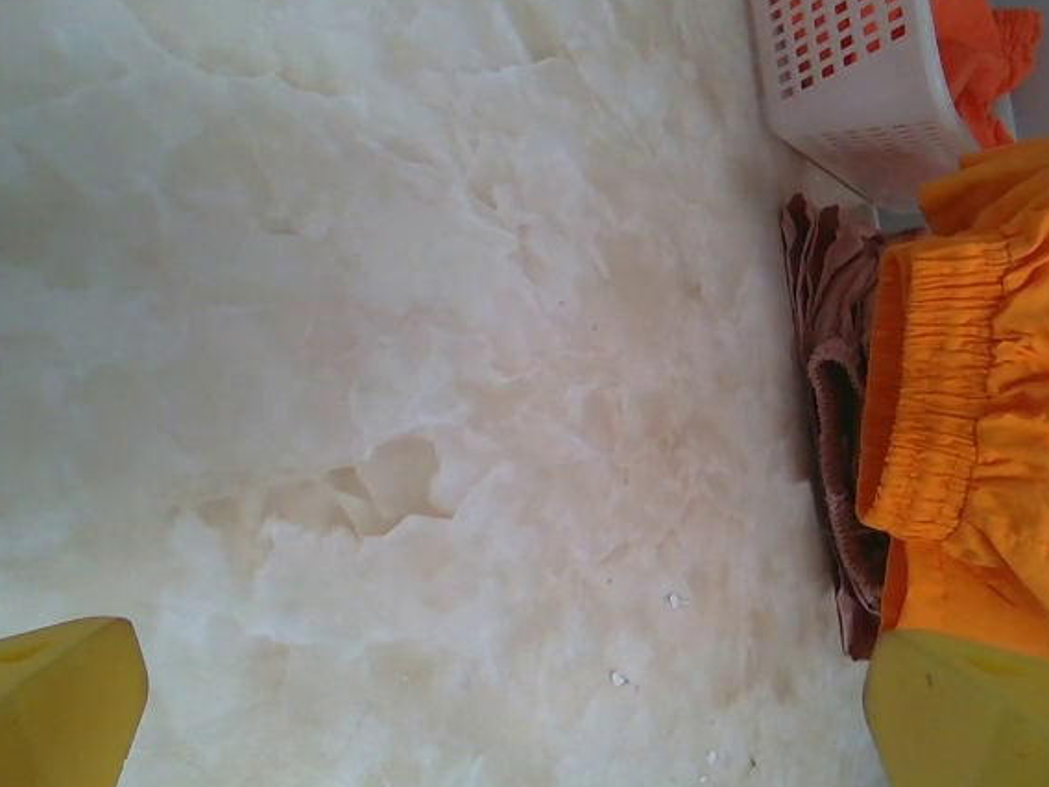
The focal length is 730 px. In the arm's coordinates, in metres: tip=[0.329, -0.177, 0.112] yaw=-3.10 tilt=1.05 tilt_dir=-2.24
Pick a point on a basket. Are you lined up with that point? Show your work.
Basket: at (854, 85)
Where the gripper would land if lowered straight down: (165, 630)
Gap right in the picture ≈ 0.325 m
Gap up in the picture ≈ 0.289 m
Picture right, in the arm's axes = (cos(yaw), sin(yaw)) = (cos(-3.10), sin(-3.10)) = (-0.999, -0.042)
Picture up, in the arm's axes = (-sin(yaw), cos(yaw)) = (0.042, -0.999)
Move = gap right × picture right + gap up × picture up = 0.325 × (-0.999, -0.042) + 0.289 × (0.042, -0.999) = (-0.313, -0.302) m
New position = tip + move = (0.329, -0.177) + (-0.313, -0.302) = (0.016, -0.479) m
Length of the move = √((-0.313)² + (-0.302)²) = 0.435 m
Lined up (within 0.02 m)? 0.435 ≥ 0.02, so no
